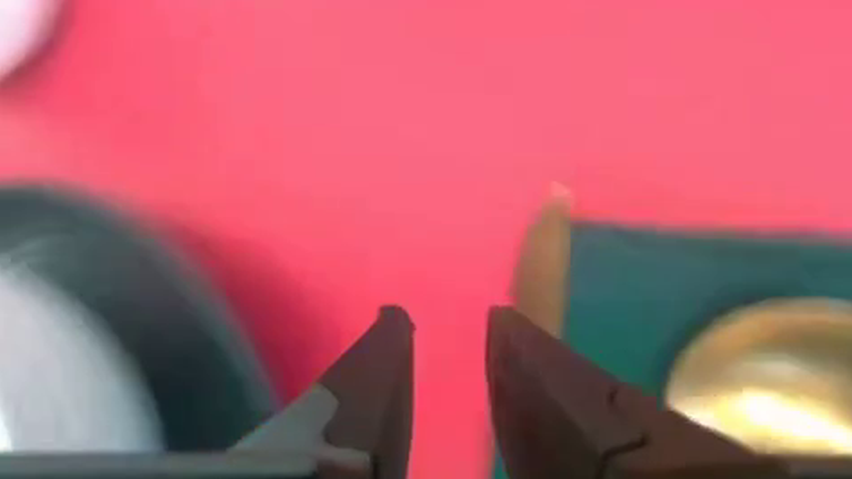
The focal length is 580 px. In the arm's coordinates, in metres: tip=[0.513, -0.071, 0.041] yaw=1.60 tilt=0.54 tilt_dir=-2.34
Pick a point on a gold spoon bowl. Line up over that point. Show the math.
Gold spoon bowl: pixel (786, 370)
Going straight down, the gripper lands at: (504, 320)
Error right in the picture ≈ 0.063 m
Error up in the picture ≈ -0.009 m
Picture right, in the arm's axes = (cos(yaw), sin(yaw)) = (cos(1.60), sin(1.60)) = (-0.029, 1.000)
Picture up, in the arm's axes = (-sin(yaw), cos(yaw)) = (-1.000, -0.029)
Move = error right * picture right + error up * picture up = 0.063 * (-0.029, 1.000) + (-0.009) * (-1.000, -0.029) = (0.007, 0.063) m
New position = tip + move = (0.513, -0.071) + (0.007, 0.063) = (0.520, -0.008) m
Distance to move = sqrt(0.007^2 + 0.063^2) = 0.063 m
Lined up before moving (within 0.02 m)? 0.063 >= 0.02, so no
